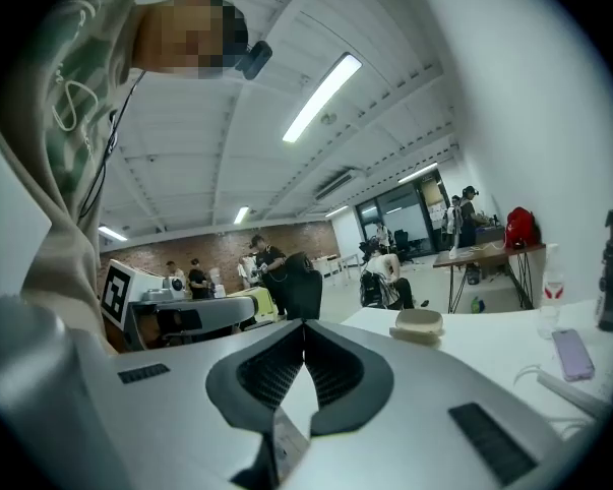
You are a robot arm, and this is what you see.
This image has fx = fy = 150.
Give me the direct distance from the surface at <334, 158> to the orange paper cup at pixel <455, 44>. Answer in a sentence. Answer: There isn't an orange paper cup in this view.
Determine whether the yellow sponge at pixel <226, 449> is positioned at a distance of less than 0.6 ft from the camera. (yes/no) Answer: I can't find the yellow sponge in this picture.
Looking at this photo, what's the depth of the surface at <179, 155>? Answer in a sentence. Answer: The depth is 6 ft.
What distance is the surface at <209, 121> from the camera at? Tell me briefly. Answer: Roughly 5 ft from the viewpoint.
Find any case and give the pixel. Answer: <419, 324>
